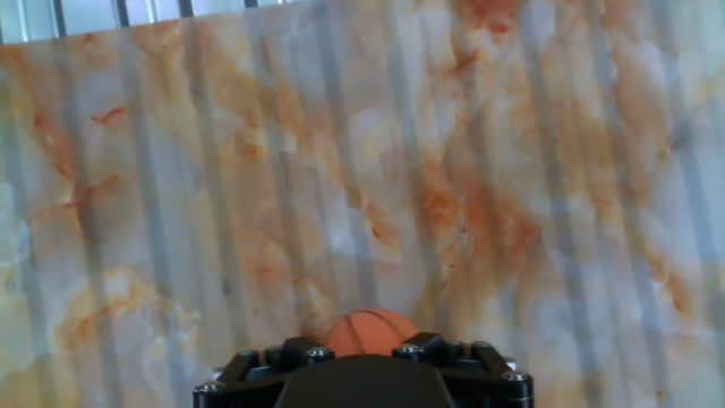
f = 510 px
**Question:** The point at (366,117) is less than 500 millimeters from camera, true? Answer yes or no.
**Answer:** yes

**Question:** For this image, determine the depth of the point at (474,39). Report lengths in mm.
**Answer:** Relative to the camera, the point at (474,39) sits at a depth of 308 millimeters.

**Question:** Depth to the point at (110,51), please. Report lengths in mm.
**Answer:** From where the picture was taken, the point at (110,51) is about 313 millimeters away.

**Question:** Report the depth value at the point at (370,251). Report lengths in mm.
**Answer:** The scene depth at the point at (370,251) is 307 millimeters.

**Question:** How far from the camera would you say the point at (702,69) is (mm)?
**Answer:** By my estimate, the point at (702,69) is 304 millimeters from the camera.

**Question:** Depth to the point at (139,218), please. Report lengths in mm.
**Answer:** The distance between the lens and the point at (139,218) is 310 millimeters.

